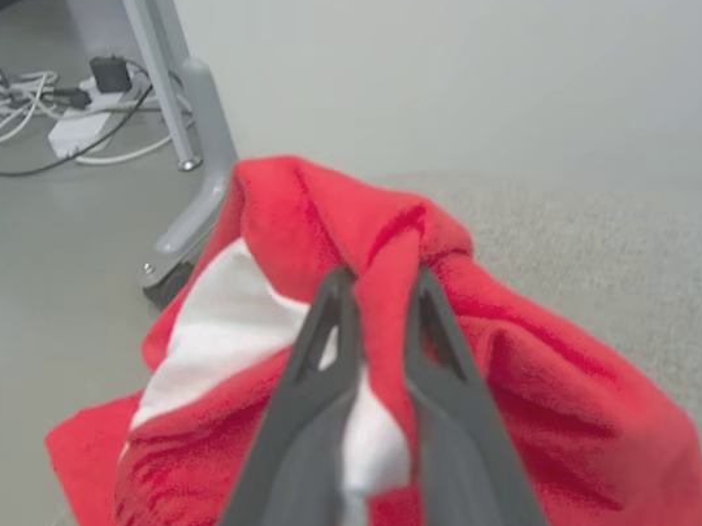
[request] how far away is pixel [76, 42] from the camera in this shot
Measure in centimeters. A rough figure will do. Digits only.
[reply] 141
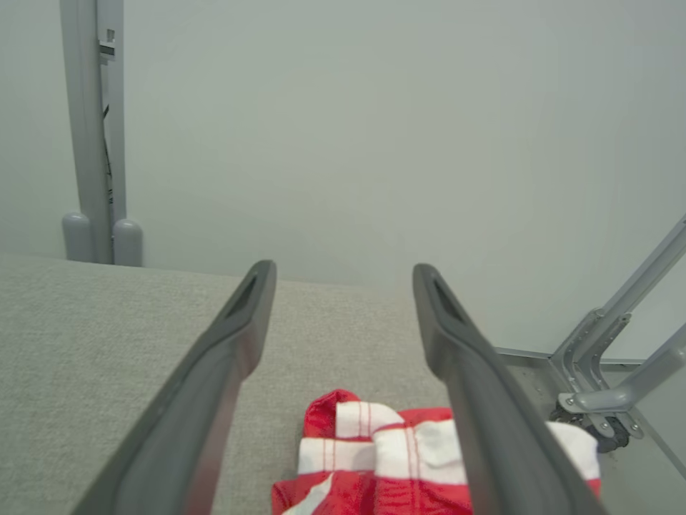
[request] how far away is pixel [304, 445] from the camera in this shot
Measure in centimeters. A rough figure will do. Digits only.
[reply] 18
